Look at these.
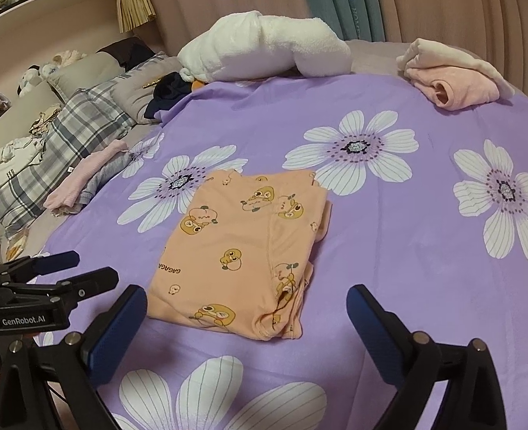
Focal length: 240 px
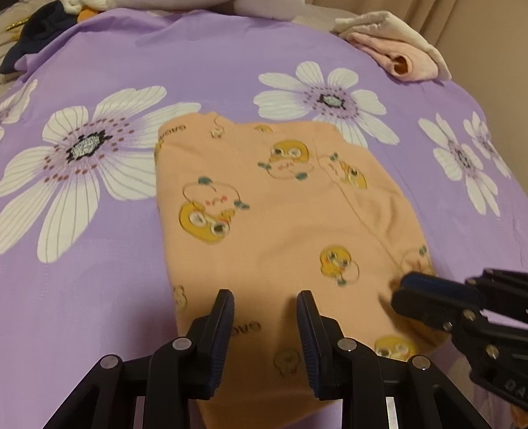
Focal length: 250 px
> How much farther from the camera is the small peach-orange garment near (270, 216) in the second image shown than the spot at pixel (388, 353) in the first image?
0.095m.
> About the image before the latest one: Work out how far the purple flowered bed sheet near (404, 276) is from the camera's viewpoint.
0.214m.
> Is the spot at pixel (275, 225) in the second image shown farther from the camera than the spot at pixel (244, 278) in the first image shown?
No.
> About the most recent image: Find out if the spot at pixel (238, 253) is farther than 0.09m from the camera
Yes.
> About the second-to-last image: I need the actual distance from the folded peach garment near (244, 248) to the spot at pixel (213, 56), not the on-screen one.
0.552m.
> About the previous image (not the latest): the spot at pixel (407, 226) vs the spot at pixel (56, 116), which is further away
The spot at pixel (56, 116).
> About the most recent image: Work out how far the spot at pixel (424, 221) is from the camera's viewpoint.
0.232m.
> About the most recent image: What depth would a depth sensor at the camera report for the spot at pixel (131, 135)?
0.224m.
